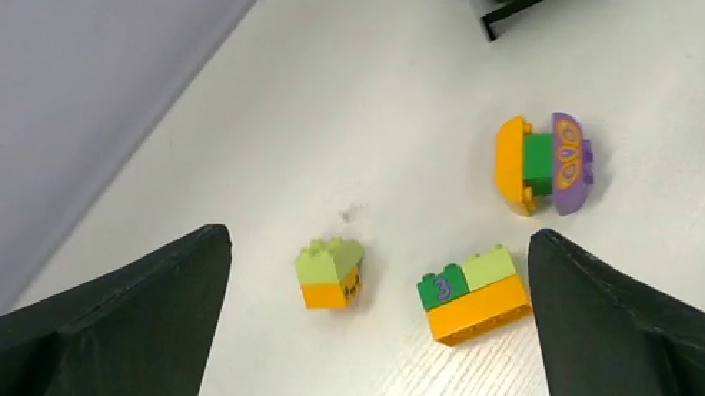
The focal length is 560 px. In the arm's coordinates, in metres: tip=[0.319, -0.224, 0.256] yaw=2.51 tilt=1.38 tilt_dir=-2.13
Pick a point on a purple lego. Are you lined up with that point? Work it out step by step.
Purple lego: pixel (574, 156)
Spot straight below the gripper: (526, 370)
Offset right in the image ≈ 0.050 m
Offset up in the image ≈ 0.123 m
Image right, in the arm's axes = (cos(yaw), sin(yaw)) = (cos(2.51), sin(2.51)) = (-0.807, 0.590)
Image up, in the arm's axes = (-sin(yaw), cos(yaw)) = (-0.590, -0.807)
Move = offset right × image right + offset up × image up = 0.050 × (-0.807, 0.590) + 0.123 × (-0.590, -0.807) = (-0.113, -0.070) m
Goal = tip + move = (0.319, -0.224) + (-0.113, -0.070) = (0.206, -0.294) m
Length of the move = √((-0.113)² + (-0.070)²) = 0.133 m
Lined up (within 0.02 m)? 0.133 ≥ 0.02, so no
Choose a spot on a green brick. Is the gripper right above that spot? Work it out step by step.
Green brick: pixel (444, 288)
Spot straight below the gripper: (526, 370)
Offset right in the image ≈ -0.042 m
Offset up in the image ≈ 0.049 m
Image right, in the arm's axes = (cos(yaw), sin(yaw)) = (cos(2.51), sin(2.51)) = (-0.807, 0.590)
Image up, in the arm's axes = (-sin(yaw), cos(yaw)) = (-0.590, -0.807)
Move = offset right × image right + offset up × image up = -0.042 × (-0.807, 0.590) + 0.049 × (-0.590, -0.807) = (0.005, -0.064) m
Goal = tip + move = (0.319, -0.224) + (0.005, -0.064) = (0.324, -0.288) m
Length of the move = √(0.005² + (-0.064)²) = 0.064 m
Lined up (within 0.02 m)? 0.064 ≥ 0.02, so no
